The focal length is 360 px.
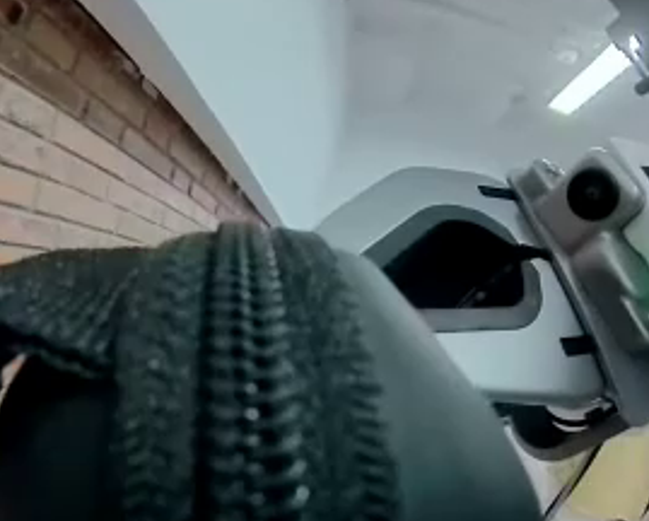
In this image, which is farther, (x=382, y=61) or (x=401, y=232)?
(x=382, y=61)

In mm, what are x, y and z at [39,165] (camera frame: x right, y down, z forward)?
(-446, -178, 501)

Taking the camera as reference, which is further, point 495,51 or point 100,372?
point 495,51

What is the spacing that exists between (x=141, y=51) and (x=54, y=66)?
0.16 meters

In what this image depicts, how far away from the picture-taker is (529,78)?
82.29 inches

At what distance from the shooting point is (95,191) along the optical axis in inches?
25.88

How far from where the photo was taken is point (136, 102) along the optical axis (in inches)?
28.66

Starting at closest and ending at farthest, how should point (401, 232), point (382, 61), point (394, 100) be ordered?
point (401, 232) < point (382, 61) < point (394, 100)

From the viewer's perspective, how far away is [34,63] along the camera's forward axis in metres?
0.45

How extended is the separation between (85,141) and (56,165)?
0.277 ft

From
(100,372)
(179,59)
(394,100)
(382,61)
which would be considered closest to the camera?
(100,372)

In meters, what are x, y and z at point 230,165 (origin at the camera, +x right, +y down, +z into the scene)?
(-0.297, -0.316, 1.183)

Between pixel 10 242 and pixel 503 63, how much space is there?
2.48 metres

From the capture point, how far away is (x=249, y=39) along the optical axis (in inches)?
35.25

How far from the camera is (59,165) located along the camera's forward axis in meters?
0.54

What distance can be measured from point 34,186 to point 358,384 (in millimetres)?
651

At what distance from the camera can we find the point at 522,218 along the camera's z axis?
12.9 cm

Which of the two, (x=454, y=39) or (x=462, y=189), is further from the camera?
(x=454, y=39)

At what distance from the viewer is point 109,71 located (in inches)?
24.39

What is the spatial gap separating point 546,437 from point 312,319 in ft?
0.43

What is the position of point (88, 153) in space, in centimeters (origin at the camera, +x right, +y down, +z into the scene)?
(-42.9, -22.1, 61.5)

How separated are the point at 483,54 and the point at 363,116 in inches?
41.76

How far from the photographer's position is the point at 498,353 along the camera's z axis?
9.5 centimetres
